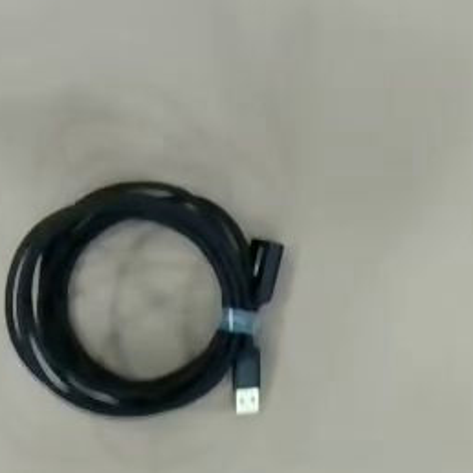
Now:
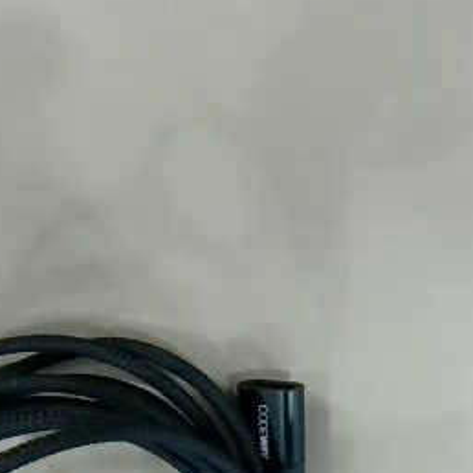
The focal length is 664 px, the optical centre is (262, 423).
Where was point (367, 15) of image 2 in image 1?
[362, 85]
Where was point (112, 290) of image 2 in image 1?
[206, 180]
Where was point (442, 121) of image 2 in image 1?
[387, 142]
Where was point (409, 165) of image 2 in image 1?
[364, 159]
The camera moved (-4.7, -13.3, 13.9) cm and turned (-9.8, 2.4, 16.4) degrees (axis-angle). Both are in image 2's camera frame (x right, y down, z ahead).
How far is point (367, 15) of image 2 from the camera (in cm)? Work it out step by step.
Match in image 1: (362, 85)
Lens distortion: too large to triangulate
Depth ~ 14.9 cm
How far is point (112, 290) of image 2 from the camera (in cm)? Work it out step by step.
Match in image 1: (206, 180)
Lens distortion: too large to triangulate
Depth ~ 17.0 cm
